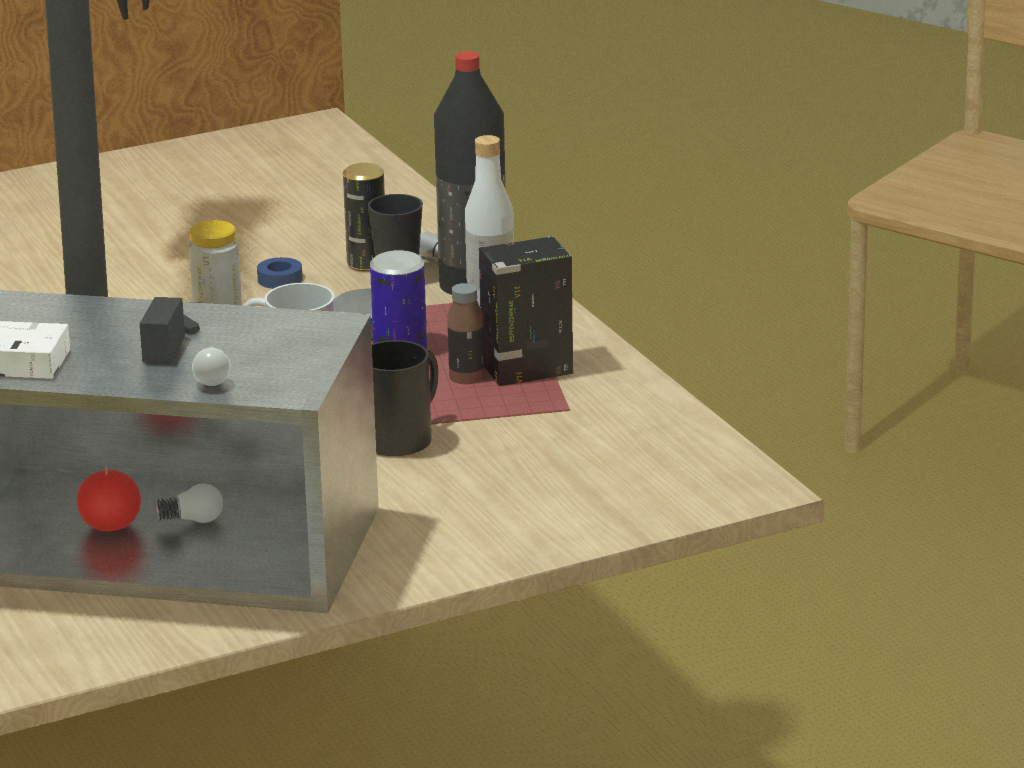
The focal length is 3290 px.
**The jar seen at 215,263 closer than 30 ft to the lens?
(A) Yes
(B) No**
(A)

**The spot at 896,483 vs the box seen at 162,330: how much deeper into the scene is the first?
(A) 14.3 ft
(B) 6.8 ft
(C) 29.7 ft**
(B)

**What's the spatial distance between the jar seen at 215,263 and the bulb seen at 191,505?
(A) 1.6 ft
(B) 2.4 ft
(C) 1.1 ft**
(A)

**Please tell me the depth of the spot at 847,72 as seen from the camera.
(A) 47.6 ft
(B) 24.0 ft**
(B)

**Give me the range from the camera to the cup seen at 396,223.
(A) 23.2 ft
(B) 13.7 ft**
(B)

**In the actual world, the box seen at 162,330 is how far from the spot at 896,483?
(A) 28.9 ft
(B) 7.6 ft
(C) 14.9 ft
(D) 56.2 ft**
(B)

